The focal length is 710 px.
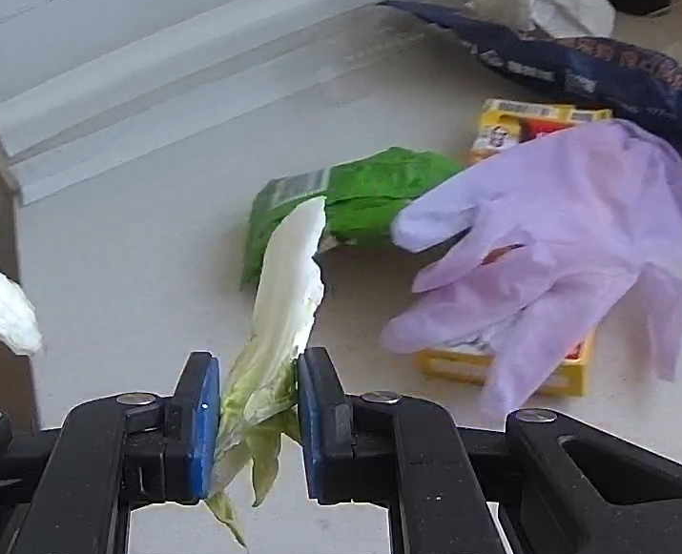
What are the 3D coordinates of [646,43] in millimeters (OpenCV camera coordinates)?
(210, -151, 429)

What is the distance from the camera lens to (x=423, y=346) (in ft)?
0.951

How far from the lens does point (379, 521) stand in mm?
276

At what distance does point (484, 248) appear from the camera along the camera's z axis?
29.3 cm

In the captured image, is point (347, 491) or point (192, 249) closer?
point (347, 491)

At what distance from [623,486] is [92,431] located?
0.215 feet

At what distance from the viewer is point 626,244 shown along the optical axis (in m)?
0.304

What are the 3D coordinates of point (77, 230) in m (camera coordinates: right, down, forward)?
(-0.158, -0.027, 0.407)

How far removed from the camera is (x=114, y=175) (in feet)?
1.417

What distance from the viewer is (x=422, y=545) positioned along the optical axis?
6.5cm

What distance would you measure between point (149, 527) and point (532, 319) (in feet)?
0.599

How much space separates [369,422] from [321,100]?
1.216 feet

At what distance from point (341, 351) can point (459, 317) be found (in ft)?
0.209

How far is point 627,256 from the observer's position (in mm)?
295

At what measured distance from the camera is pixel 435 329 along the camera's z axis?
0.945 feet

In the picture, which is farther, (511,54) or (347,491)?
(511,54)

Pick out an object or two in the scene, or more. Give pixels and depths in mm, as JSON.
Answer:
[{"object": "yellow box", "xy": [532, 121], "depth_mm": 365}, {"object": "dark blue snack bag", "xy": [594, 67], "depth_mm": 369}, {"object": "pale cabbage leaf", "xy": [284, 291], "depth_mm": 138}, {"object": "green wrapper", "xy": [356, 195], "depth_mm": 326}, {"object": "purple glove", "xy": [566, 243], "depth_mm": 294}]
